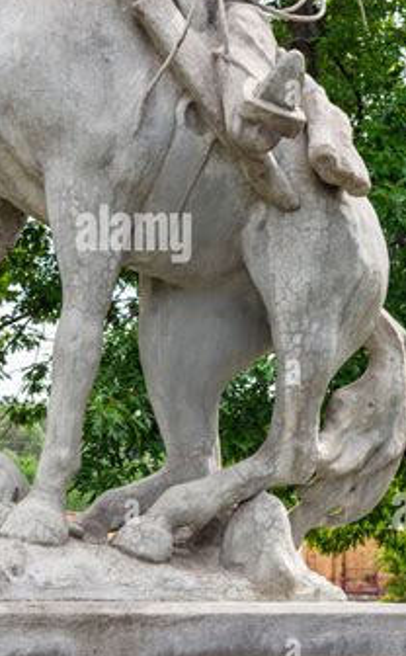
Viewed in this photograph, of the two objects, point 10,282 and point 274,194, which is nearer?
point 274,194

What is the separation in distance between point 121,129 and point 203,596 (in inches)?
57.8

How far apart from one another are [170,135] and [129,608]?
153 centimetres

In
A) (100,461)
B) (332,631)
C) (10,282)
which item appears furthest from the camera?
(10,282)

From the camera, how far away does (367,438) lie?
19.2 feet

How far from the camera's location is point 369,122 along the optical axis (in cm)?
1343

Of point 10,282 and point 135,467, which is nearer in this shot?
point 135,467

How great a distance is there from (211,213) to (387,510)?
13.9m

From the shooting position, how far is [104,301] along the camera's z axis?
5.36 m

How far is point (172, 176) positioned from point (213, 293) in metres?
0.50

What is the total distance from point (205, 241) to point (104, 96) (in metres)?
0.59

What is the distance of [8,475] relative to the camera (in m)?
5.36

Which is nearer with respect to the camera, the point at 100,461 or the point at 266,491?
the point at 266,491

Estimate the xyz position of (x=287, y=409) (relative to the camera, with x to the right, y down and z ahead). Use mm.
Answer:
(276, 264, 5525)

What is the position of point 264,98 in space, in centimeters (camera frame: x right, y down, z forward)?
(19, -70, 515)

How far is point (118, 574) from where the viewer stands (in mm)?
5038

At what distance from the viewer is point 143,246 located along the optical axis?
17.9ft

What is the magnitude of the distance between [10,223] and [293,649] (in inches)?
72.2

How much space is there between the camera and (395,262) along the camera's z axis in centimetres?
1261

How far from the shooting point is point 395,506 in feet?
58.7

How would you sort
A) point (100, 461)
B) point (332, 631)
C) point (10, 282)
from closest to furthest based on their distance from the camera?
1. point (332, 631)
2. point (100, 461)
3. point (10, 282)

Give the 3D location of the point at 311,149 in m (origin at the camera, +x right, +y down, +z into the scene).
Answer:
(0.34, -0.57, 5.36)

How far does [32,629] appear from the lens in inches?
181
